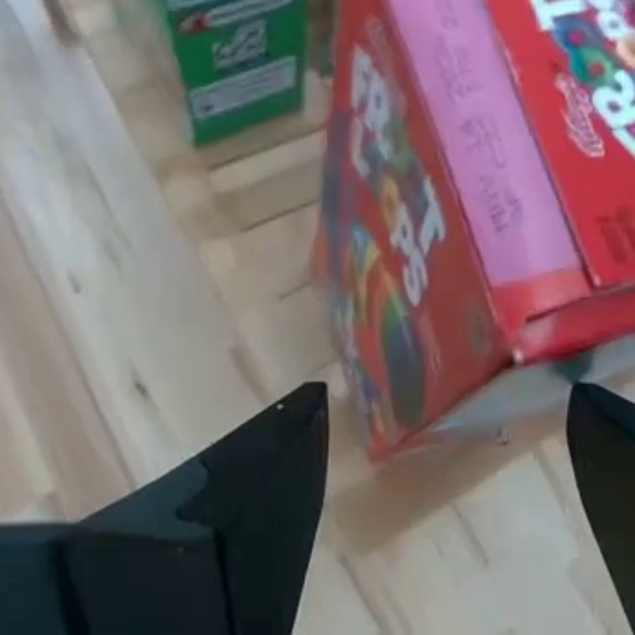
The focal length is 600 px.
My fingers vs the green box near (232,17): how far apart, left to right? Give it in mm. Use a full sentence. To line the gripper up with the green box near (232,17), it needs to move 55 mm to the left.
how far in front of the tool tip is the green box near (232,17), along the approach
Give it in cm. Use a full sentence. The approach-axis offset between the TCP and the green box near (232,17) is 8.2 cm.
